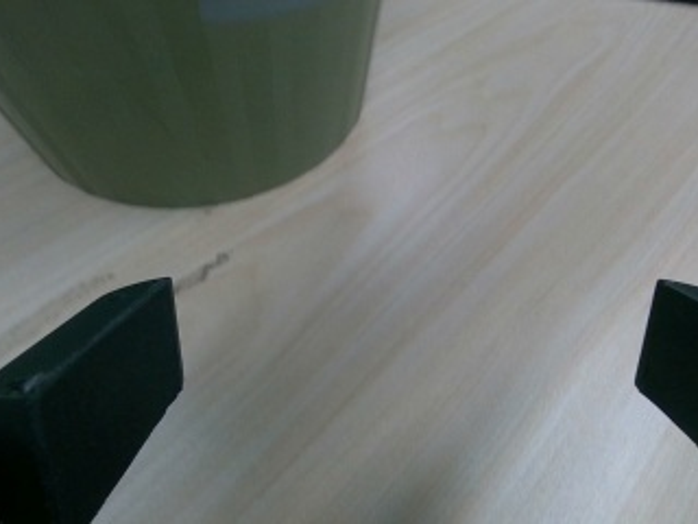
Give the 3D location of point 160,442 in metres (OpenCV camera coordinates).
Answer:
(-0.059, 0.057, 0.151)

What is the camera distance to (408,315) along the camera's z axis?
0.177m

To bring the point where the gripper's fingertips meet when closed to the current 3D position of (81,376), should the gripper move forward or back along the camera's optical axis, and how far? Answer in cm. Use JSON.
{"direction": "back", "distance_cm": 5.2}

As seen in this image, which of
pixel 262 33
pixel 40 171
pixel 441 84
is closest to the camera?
pixel 262 33

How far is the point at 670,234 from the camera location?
201 millimetres

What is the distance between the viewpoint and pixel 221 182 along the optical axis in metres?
0.189

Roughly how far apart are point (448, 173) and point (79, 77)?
0.145 m

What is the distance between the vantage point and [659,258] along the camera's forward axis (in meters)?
0.194

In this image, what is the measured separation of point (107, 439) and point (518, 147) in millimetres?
212

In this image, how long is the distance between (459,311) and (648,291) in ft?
0.262

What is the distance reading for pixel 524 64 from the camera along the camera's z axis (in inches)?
10.26

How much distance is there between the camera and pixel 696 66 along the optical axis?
26.9cm

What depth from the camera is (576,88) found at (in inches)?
9.92

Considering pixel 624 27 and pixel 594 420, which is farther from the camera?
pixel 624 27

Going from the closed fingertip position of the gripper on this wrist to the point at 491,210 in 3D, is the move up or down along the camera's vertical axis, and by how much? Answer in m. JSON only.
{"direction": "up", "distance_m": 0.030}

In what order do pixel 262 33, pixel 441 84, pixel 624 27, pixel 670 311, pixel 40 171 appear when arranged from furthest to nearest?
pixel 624 27 > pixel 441 84 > pixel 40 171 > pixel 262 33 > pixel 670 311

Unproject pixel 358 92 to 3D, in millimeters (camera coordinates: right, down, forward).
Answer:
(5, -76, 212)

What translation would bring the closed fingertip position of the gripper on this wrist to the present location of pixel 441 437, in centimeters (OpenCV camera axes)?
(1.7, 5.0, 4.1)

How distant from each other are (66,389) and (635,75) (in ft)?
1.008

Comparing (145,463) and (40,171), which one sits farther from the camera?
(40,171)

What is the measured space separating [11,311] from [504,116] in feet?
0.749

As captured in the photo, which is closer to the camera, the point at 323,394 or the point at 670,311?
the point at 670,311

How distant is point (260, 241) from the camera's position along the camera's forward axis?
192 mm

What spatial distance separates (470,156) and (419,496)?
0.487 ft

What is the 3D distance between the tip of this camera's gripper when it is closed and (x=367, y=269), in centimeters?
7.4

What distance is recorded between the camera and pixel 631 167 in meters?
0.222

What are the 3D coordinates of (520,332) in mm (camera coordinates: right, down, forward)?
(64, 26, 174)
